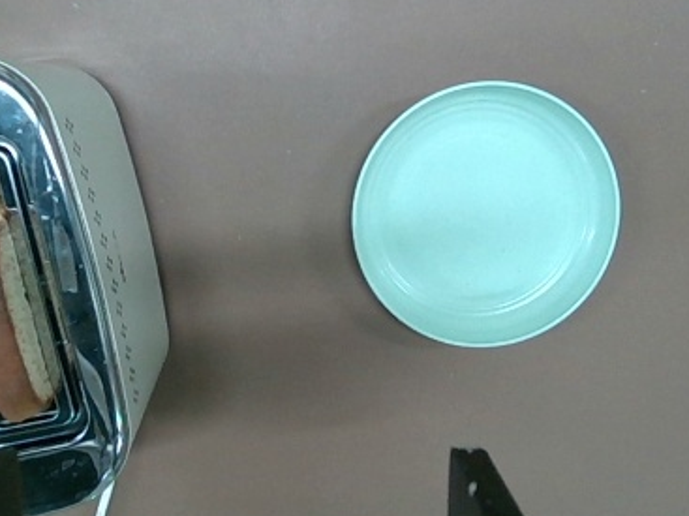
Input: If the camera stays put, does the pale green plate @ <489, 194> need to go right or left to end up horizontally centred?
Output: left
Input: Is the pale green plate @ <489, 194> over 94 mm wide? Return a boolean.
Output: true
